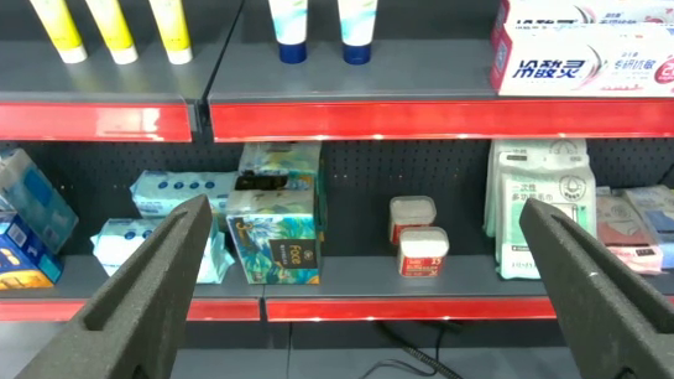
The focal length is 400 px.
Check whether the width of the teal box at 268,214 is under 2 inches. Answer yes or no.
no

So how far away from us is the teal box at 268,214 in this picture? (Unit: inches) Roughly is fine.
around 23 inches

Estimate the distance from the camera to the white toothpaste box at 609,61. (Unit: inches) Roughly is fine.
around 16 inches

